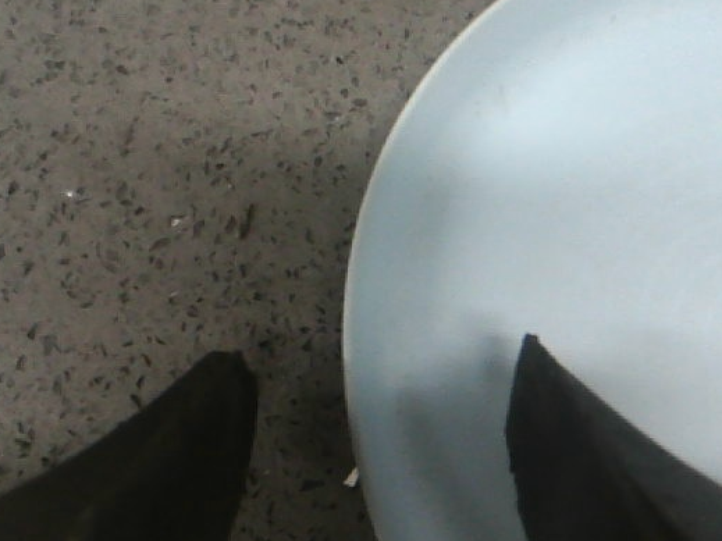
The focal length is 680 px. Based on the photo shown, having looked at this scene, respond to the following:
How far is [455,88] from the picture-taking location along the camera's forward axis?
13.8 cm

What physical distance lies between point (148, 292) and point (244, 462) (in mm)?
45

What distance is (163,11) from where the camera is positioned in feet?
0.541

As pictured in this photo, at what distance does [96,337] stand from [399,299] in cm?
6.4

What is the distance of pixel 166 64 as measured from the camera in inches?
6.35

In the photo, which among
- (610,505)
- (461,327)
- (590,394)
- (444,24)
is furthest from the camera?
(444,24)

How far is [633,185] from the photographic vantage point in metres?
0.153

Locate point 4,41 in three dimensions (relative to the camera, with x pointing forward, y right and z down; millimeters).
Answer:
(162, -83, -54)

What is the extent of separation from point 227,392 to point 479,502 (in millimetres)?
54

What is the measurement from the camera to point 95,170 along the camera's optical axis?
0.155 metres

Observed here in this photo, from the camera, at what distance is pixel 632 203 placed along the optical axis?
153 millimetres

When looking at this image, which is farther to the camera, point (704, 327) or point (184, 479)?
point (704, 327)

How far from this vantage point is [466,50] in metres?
0.138

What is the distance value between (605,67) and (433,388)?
8.3cm

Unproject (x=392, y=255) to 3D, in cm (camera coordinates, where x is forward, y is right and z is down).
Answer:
(13.4, 0.6, -0.3)

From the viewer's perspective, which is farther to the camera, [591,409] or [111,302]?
[111,302]

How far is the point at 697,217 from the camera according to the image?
0.152 m

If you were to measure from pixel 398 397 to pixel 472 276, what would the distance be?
0.031 meters

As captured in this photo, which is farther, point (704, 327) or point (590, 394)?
point (704, 327)

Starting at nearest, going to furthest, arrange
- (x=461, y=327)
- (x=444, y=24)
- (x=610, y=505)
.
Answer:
(x=610, y=505) → (x=461, y=327) → (x=444, y=24)

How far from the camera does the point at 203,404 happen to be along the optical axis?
10.3 cm

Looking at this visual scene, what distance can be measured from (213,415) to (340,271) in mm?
51

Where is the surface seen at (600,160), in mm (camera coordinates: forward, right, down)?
(154, 55, -25)
